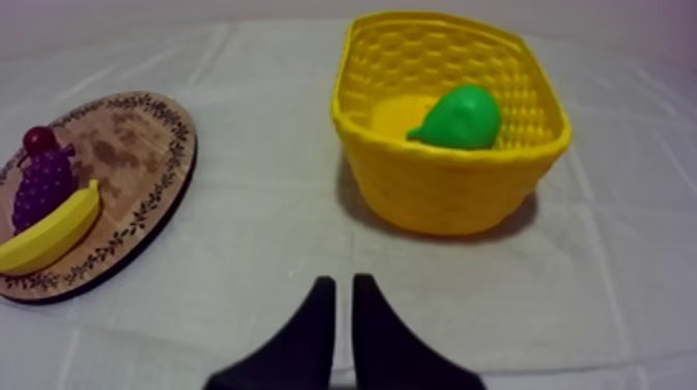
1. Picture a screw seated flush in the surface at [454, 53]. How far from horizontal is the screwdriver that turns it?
12°
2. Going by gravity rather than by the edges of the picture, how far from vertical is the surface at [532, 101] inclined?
12°
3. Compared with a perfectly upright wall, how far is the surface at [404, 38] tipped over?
5°
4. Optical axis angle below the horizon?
49°
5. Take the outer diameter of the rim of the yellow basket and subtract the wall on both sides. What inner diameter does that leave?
21.4 centimetres
